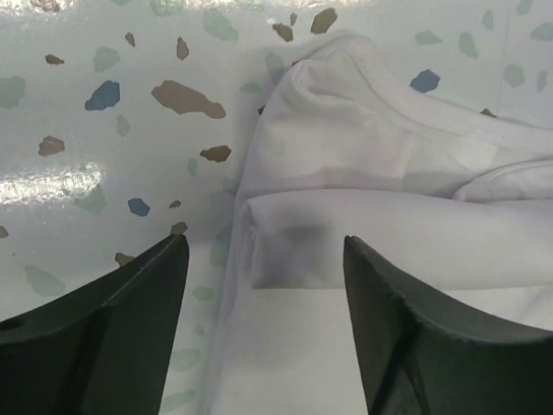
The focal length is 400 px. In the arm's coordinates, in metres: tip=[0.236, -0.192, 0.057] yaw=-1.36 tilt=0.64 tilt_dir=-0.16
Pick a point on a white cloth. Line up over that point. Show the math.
White cloth: pixel (344, 129)
Where the gripper would land: (253, 226)
Error right in the image ≈ 0.050 m
Error up in the image ≈ 0.036 m
Image right, in the arm's axes = (cos(yaw), sin(yaw)) = (cos(-1.36), sin(-1.36)) = (0.209, -0.978)
Image up, in the arm's axes = (-sin(yaw), cos(yaw)) = (0.978, 0.209)
Move = error right * image right + error up * image up = 0.050 * (0.209, -0.978) + 0.036 * (0.978, 0.209) = (0.046, -0.041) m
Target = tip + move = (0.236, -0.192) + (0.046, -0.041) = (0.282, -0.233) m
Length of the move = sqrt(0.046^2 + (-0.041)^2) = 0.062 m
Lined up to begin with (within 0.02 m)? 0.062 >= 0.02, so no
